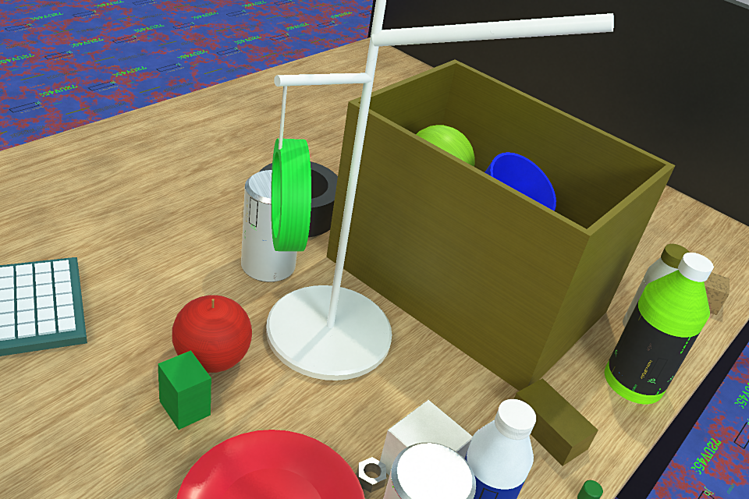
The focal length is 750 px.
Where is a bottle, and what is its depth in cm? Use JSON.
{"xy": [502, 451], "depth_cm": 59.1}
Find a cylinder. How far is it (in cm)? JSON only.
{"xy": [591, 490], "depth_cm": 70.4}
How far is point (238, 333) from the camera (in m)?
0.742
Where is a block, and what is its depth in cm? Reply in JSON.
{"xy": [557, 422], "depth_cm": 74.9}
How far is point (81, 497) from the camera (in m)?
0.645
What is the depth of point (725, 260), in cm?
107.7
